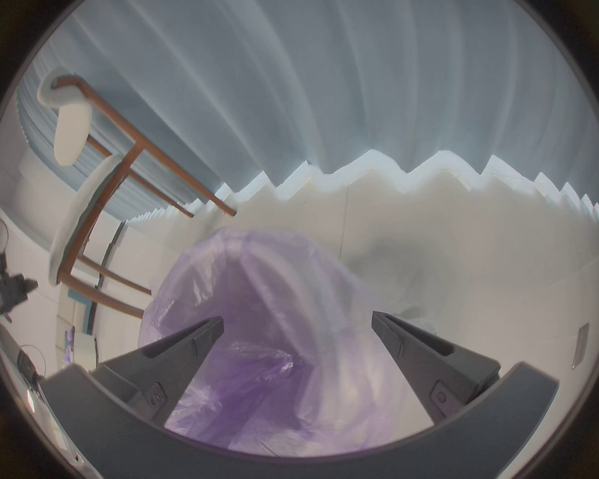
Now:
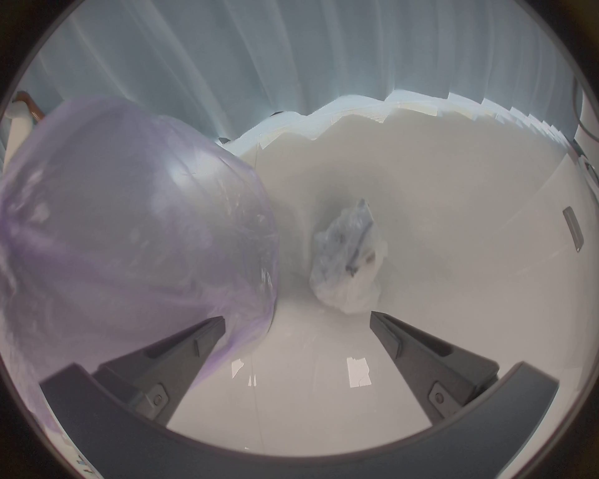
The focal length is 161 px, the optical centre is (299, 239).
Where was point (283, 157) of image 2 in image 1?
[378, 222]
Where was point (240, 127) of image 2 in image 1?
[335, 164]
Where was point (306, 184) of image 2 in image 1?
[395, 264]
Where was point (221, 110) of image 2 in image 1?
[321, 145]
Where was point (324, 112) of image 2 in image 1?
[422, 171]
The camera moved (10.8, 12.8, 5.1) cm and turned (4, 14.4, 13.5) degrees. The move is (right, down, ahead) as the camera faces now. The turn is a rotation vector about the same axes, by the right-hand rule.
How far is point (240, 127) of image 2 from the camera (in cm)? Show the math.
In image 1: (335, 164)
Lens distortion: too large to triangulate
Depth ≈ 37.1 cm
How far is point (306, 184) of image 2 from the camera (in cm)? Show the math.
In image 1: (395, 264)
Lens distortion: too large to triangulate
Depth ≈ 27.1 cm
